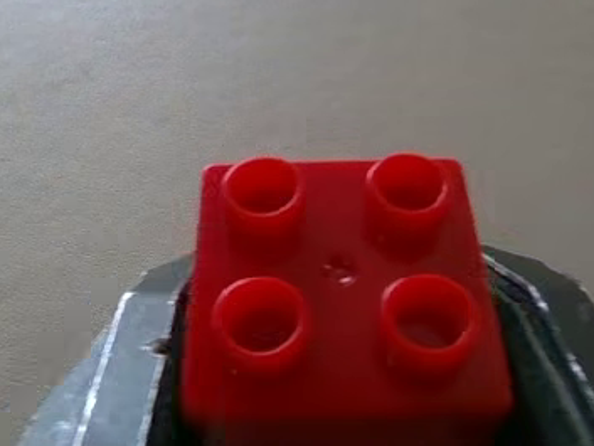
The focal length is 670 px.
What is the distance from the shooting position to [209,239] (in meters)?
0.073

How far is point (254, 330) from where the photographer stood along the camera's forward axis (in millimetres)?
67

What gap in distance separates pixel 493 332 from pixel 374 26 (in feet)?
0.305

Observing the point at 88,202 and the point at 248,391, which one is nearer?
the point at 248,391

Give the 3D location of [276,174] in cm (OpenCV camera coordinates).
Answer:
(-0.2, -0.5, 7.4)

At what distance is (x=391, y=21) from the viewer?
14.5 cm

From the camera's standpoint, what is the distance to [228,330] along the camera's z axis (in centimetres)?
6.5

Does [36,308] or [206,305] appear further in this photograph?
[36,308]

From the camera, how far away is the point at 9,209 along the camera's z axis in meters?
0.115

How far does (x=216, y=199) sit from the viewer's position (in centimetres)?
7.6

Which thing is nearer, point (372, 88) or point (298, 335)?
point (298, 335)

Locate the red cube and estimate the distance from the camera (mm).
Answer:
(339, 315), 68 mm

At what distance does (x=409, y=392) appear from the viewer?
64mm

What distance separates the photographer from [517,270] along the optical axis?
80mm

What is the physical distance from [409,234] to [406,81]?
70mm

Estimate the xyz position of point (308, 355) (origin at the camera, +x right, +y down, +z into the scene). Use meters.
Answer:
(0.001, 0.013, 0.066)
